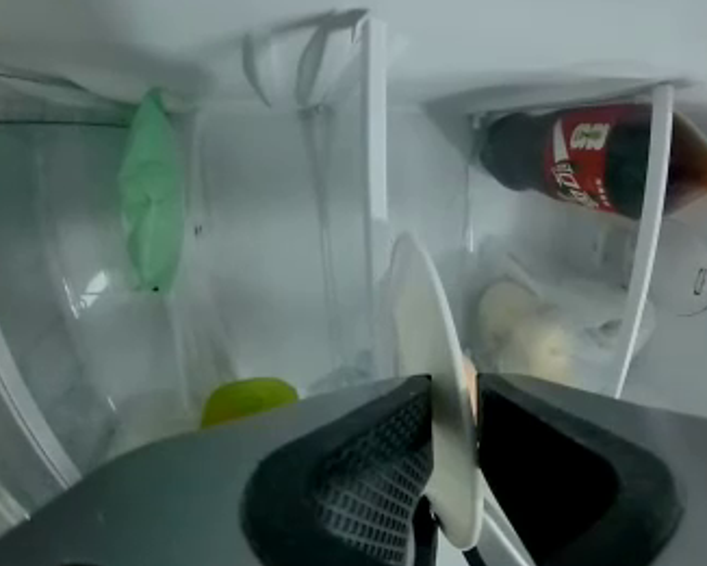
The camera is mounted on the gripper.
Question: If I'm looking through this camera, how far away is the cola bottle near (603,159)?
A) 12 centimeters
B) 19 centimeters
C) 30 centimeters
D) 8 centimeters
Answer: B

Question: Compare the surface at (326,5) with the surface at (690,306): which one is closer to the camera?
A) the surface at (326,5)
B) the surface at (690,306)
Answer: A

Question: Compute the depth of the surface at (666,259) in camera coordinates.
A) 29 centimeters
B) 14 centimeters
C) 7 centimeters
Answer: A

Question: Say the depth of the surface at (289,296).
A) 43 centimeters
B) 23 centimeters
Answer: A

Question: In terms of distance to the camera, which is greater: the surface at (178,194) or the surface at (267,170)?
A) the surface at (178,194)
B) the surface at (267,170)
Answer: B

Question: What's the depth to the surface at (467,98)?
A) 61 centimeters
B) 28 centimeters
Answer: B

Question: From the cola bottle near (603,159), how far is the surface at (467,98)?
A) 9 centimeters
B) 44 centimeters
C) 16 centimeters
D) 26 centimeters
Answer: C

